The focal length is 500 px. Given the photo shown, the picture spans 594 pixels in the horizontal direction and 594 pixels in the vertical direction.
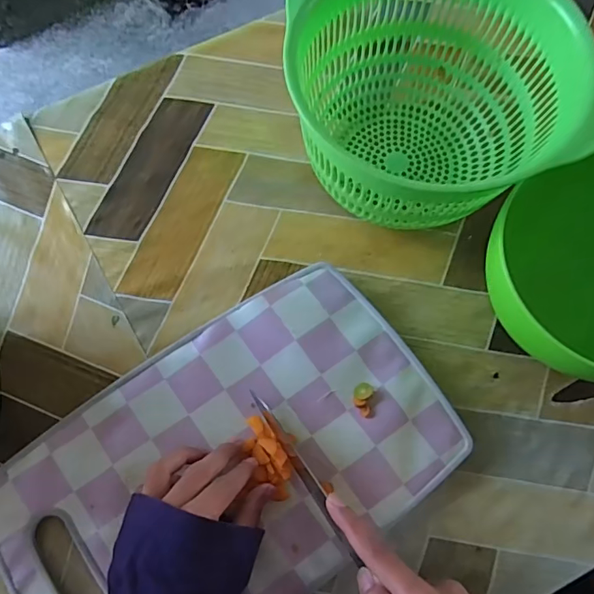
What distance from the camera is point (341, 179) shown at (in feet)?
1.318

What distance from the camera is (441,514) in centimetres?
38.4

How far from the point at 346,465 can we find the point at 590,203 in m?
0.301

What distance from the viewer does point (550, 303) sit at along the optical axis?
0.475 metres

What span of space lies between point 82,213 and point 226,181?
0.453 ft

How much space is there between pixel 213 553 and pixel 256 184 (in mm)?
333

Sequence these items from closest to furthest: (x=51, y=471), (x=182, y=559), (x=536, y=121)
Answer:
(x=182, y=559) → (x=51, y=471) → (x=536, y=121)

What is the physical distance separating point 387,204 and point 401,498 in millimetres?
226

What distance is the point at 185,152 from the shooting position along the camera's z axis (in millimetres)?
499

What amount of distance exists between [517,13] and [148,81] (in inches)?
13.07

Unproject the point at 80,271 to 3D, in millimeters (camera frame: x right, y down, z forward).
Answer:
(-196, -21, 440)

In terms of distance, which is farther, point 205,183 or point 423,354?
point 205,183

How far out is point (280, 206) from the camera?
1.586 feet

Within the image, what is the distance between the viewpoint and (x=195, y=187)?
0.485 m

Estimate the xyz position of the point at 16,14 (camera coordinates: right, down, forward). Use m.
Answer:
(-0.944, -0.922, 1.749)

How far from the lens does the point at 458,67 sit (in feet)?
1.651

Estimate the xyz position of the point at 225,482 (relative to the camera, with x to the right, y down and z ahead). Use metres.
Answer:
(-0.051, 0.132, 0.332)

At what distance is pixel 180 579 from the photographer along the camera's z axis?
0.886 feet

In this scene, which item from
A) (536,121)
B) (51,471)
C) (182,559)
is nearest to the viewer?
(182,559)

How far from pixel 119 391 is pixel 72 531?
0.375 feet

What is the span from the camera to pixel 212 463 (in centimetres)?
34.3

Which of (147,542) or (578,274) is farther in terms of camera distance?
(578,274)

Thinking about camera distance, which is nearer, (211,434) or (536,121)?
(211,434)
